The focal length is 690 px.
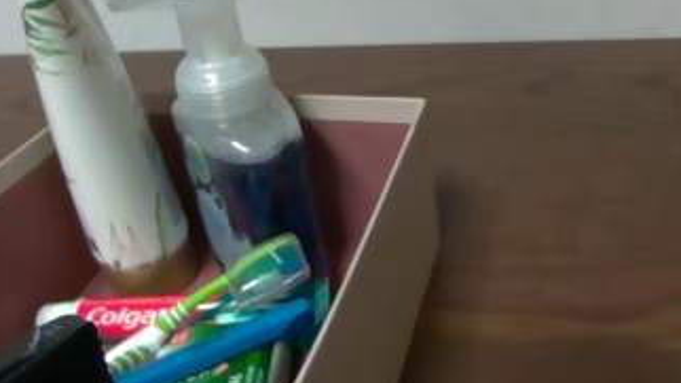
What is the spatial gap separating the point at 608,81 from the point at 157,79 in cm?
38.4

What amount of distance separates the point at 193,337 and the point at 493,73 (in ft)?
1.113

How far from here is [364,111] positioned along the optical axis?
0.345 meters

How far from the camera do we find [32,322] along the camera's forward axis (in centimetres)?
36.8

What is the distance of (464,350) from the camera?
1.051 feet

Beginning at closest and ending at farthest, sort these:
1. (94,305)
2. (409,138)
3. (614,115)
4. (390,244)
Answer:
(390,244) < (409,138) < (94,305) < (614,115)

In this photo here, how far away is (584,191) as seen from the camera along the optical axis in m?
0.403

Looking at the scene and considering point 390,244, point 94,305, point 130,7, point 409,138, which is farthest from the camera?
point 130,7

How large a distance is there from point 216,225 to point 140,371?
8.0 centimetres

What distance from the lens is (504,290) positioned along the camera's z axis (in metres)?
0.346

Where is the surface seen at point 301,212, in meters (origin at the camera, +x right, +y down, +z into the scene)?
(-0.017, 0.009, 0.331)

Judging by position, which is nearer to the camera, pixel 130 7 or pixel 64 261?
pixel 64 261

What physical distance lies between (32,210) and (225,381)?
0.467 feet

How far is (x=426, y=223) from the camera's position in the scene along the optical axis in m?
0.344

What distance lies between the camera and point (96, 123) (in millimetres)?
313

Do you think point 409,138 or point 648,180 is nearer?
point 409,138

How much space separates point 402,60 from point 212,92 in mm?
313

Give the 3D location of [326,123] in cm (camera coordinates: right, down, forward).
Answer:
(-0.6, -3.5, 35.7)

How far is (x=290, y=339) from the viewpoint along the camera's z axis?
0.304m

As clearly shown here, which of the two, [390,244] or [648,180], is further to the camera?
[648,180]

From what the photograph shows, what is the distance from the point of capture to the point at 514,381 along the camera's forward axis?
0.987 ft

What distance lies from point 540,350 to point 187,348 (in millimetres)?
154

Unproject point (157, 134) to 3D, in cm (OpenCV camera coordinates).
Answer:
(-9.7, -3.2, 38.4)
